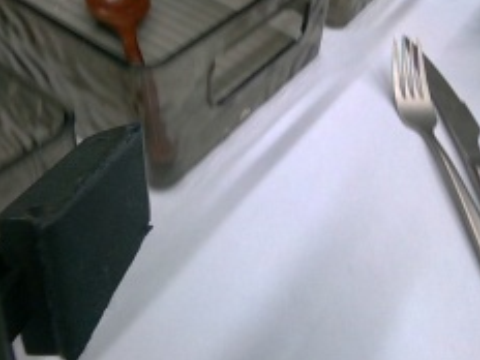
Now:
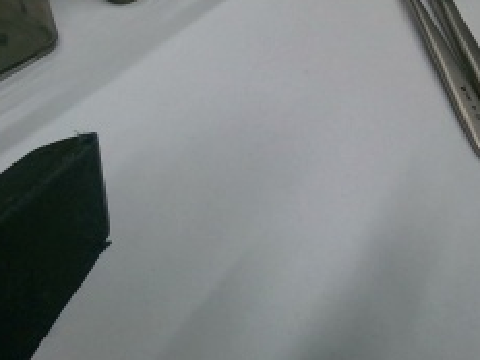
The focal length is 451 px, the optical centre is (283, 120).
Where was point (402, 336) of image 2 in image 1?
out of view
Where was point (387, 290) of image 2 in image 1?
out of view
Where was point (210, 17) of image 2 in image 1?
[249, 201]
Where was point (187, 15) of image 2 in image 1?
[227, 200]
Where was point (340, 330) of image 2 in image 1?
out of view
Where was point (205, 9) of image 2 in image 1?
[245, 190]
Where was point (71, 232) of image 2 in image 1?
on the gripper
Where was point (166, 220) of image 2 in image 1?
out of view
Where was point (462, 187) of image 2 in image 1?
out of view
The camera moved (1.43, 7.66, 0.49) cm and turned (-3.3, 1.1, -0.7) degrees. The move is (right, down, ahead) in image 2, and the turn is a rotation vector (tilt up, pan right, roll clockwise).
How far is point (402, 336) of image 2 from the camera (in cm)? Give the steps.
Same point in image 1: out of view, so can't triangulate
Depth ≈ 13.2 cm
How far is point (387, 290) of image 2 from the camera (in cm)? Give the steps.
Same point in image 1: out of view, so can't triangulate
Depth ≈ 14.0 cm
